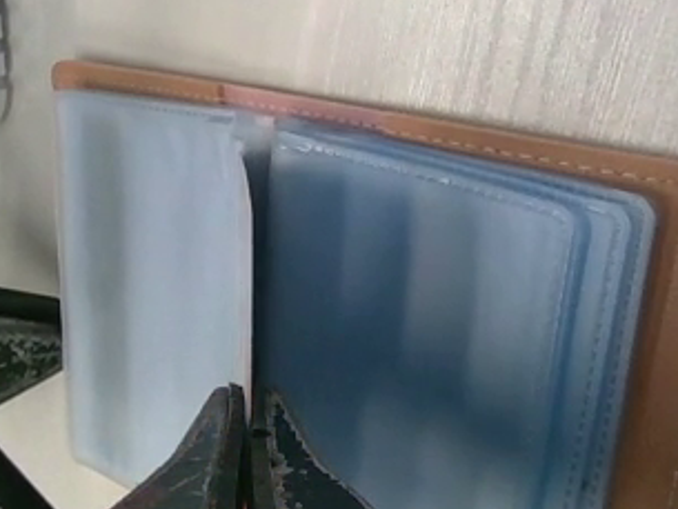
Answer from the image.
Which is farther out, the spot at (450, 381) or the spot at (267, 445)? Tell me briefly.
Answer:
The spot at (450, 381) is farther.
Which is at less depth: the spot at (321, 223) or the spot at (54, 143)? Tell me briefly.
Answer:
The spot at (321, 223), it seems.
Find the distance between the spot at (650, 265) and the camera. Tell me briefly.
Answer:
Roughly 11.5 centimetres.
Compute the depth of the spot at (585, 147) in camera coordinates. Tell me briefly.
Answer:
It's 12.1 centimetres away.
Length of the straight line joining the spot at (585, 147) and the spot at (267, 445)? Tell me briefly.
Answer:
roughly 5.8 centimetres
How much is the distance from the spot at (321, 223) to the spot at (54, 143)? Tell me briefly.
Answer:
Close to 10.4 centimetres.
